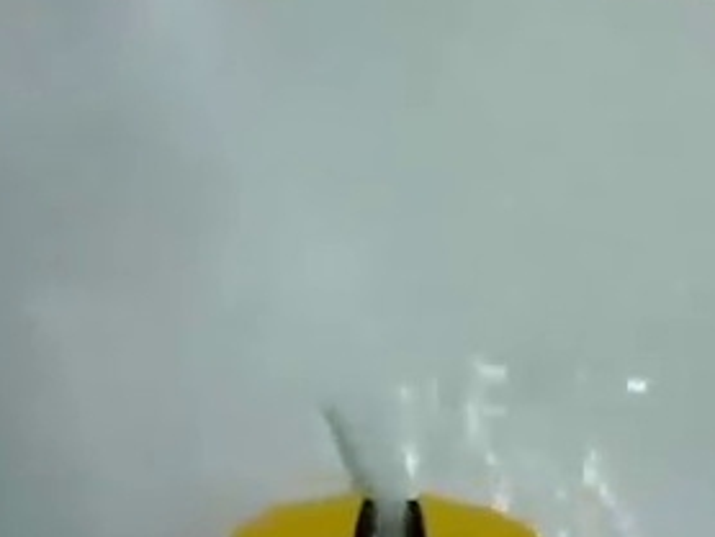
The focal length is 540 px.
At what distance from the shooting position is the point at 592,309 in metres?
0.186

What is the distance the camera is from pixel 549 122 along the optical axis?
277mm

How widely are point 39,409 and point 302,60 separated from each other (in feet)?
0.757

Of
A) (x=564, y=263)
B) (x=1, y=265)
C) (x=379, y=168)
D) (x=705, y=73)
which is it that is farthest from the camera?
(x=705, y=73)

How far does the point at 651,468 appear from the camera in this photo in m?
0.142

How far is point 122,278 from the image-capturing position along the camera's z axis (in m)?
0.169

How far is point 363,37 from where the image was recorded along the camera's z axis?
1.054 feet

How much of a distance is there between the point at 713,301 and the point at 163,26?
1.121 feet

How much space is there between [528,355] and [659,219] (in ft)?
0.388

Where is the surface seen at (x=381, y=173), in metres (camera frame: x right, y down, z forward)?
(0.010, -0.040, 0.225)

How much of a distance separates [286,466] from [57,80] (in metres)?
0.238

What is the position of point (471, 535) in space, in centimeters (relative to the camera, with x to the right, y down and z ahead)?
(2.0, 4.8, 8.7)

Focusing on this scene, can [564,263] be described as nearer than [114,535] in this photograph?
No

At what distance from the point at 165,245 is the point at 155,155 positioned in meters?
0.055

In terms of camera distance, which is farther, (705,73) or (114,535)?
(705,73)

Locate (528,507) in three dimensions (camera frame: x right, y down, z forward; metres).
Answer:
(0.045, 0.066, 0.133)

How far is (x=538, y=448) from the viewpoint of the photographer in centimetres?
14.6

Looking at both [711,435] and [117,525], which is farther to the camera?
[711,435]

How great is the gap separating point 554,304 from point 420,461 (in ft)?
0.263

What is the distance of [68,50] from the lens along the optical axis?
0.277 m

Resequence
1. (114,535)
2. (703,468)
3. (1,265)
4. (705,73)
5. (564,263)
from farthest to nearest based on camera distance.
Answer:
(705,73) → (564,263) → (1,265) → (703,468) → (114,535)

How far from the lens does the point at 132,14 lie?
12.57 inches

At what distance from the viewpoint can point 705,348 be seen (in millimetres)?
177
